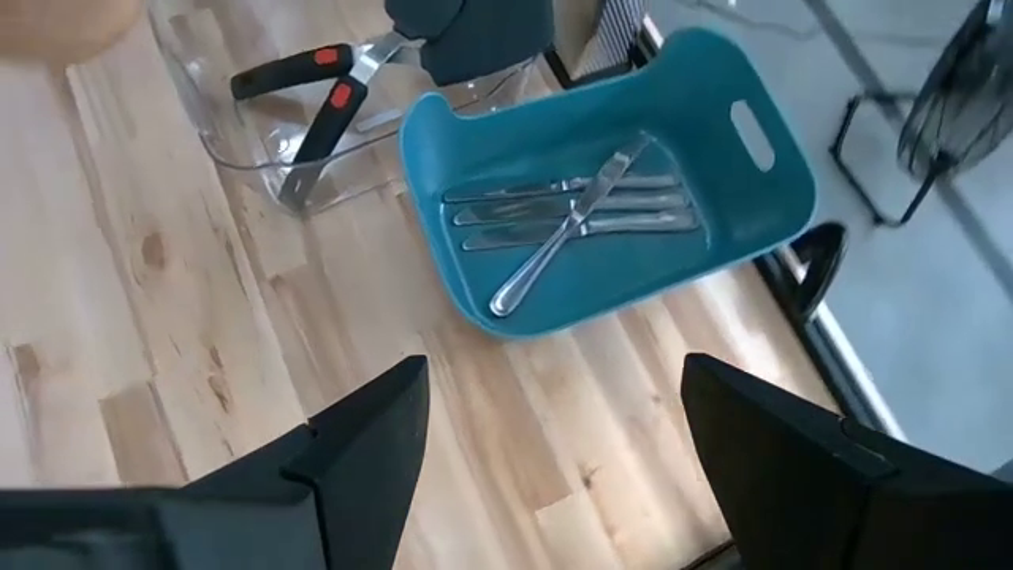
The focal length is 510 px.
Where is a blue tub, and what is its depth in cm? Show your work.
Pixel: (543, 141)
Endpoints: (576, 89), (650, 293)
Size in the image = √((650 - 576)² + (293 - 89)²) = 217 px
True size ≈ 18.3 cm
Distance from the camera = focal length · true size / size in the image = 510 · 18.3 / 217 = 43.0 cm
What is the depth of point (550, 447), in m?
0.411
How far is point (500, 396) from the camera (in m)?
0.417
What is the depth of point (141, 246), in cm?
41.4
